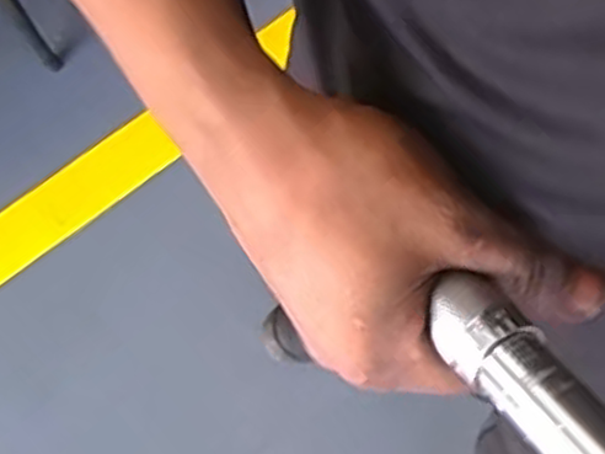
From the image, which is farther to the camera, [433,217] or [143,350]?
[143,350]

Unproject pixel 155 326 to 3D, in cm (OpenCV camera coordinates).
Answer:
(-23.8, 16.0, 139.6)

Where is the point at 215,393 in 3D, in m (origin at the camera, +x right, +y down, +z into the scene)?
(-0.138, 0.261, 1.375)

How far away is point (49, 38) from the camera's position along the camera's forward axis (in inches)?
57.60

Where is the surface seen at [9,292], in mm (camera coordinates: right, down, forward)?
(-474, 104, 1388)

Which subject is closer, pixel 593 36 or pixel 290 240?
pixel 593 36

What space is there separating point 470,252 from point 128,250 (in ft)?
3.90

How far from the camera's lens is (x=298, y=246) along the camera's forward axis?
268 millimetres

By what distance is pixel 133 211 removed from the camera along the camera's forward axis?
141.5 cm

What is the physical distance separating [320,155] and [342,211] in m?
0.02

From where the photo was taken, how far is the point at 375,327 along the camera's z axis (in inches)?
10.57

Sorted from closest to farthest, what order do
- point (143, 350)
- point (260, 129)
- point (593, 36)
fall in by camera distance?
1. point (593, 36)
2. point (260, 129)
3. point (143, 350)

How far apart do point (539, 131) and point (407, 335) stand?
0.08m

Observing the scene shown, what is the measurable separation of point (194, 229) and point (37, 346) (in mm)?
310

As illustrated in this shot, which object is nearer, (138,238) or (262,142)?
(262,142)

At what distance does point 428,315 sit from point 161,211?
3.871ft

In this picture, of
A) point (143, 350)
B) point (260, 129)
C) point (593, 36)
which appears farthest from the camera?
point (143, 350)

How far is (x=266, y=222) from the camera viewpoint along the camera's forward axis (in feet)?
0.89

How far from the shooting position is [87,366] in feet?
4.52

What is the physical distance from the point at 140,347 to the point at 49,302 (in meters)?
0.17

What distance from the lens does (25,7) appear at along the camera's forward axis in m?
1.43

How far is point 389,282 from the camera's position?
0.26 m

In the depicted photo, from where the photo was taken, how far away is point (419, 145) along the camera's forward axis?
27.4 cm
